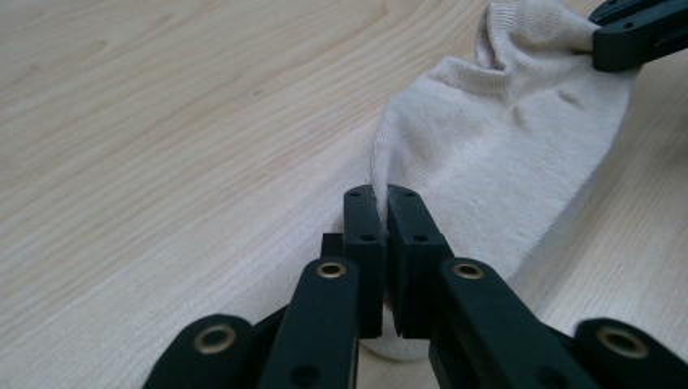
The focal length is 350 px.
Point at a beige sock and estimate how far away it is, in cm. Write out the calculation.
Pixel: (500, 125)
Edge pixels: (417, 81), (592, 172)
Size in the image = sqrt((592 - 417)^2 + (172 - 81)^2) = 197 px
True size: about 7.8 cm
Depth = focal length * true size / size in the image = 350 * 7.8 / 197 = 13.9 cm
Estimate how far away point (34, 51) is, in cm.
23.5
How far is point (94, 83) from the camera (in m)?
0.219
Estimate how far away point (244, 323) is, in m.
0.062
